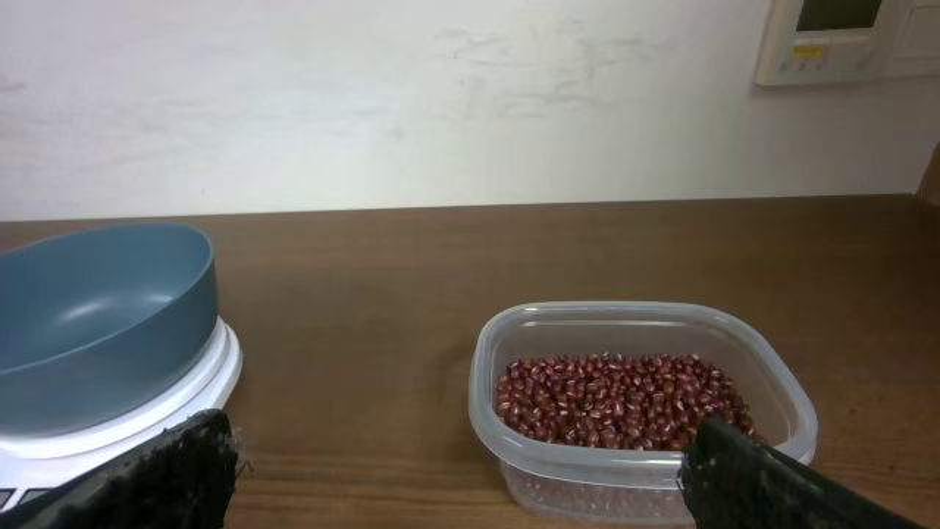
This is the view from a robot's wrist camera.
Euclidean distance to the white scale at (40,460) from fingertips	31.3 centimetres.
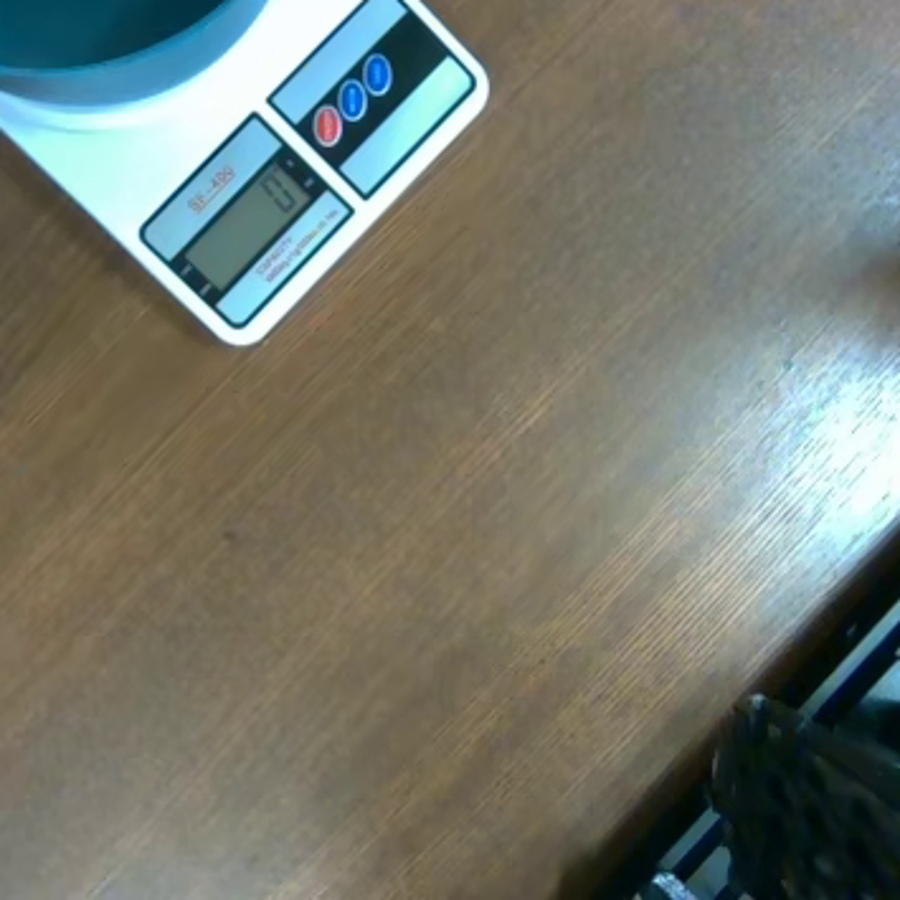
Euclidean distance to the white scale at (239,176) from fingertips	27.3 centimetres.
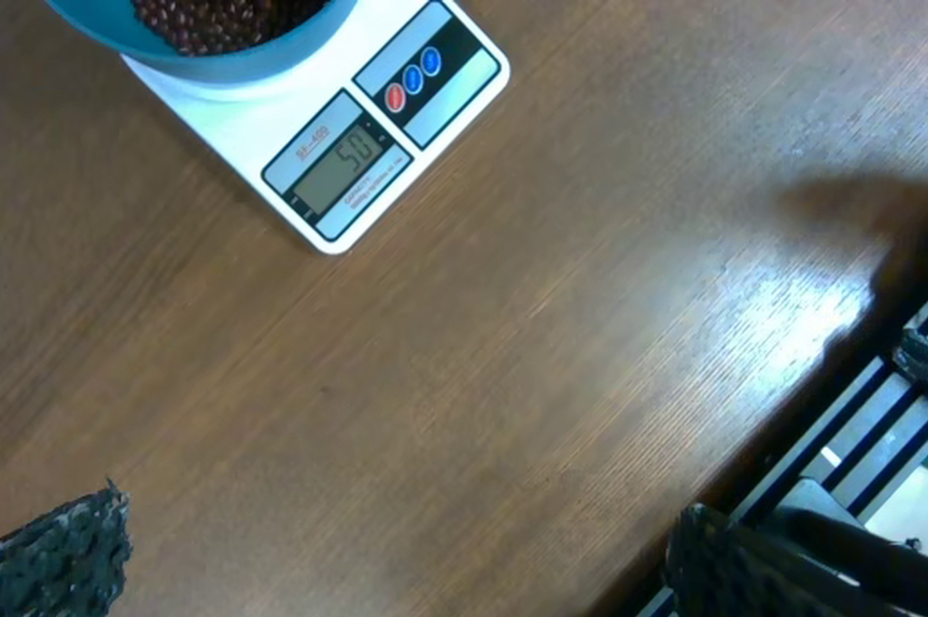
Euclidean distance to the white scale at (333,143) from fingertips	27.0 centimetres.
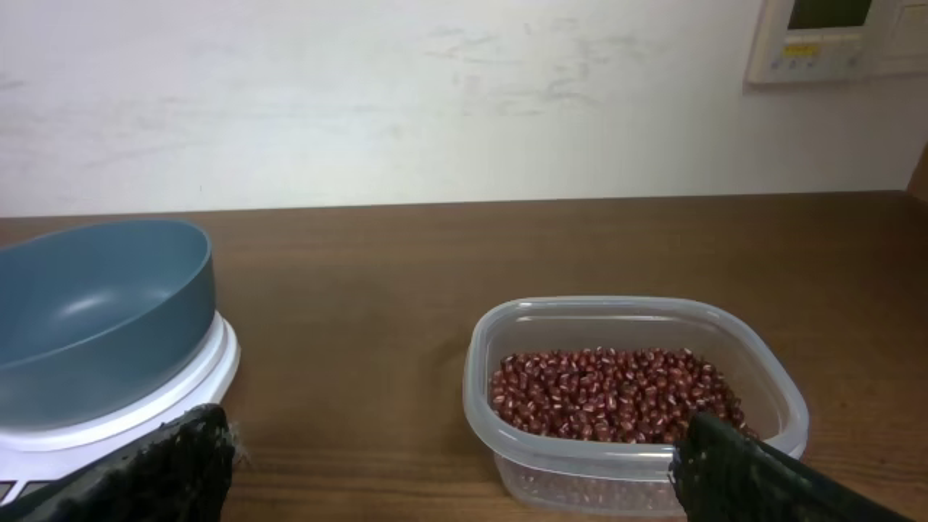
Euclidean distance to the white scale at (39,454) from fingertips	31.1 centimetres.
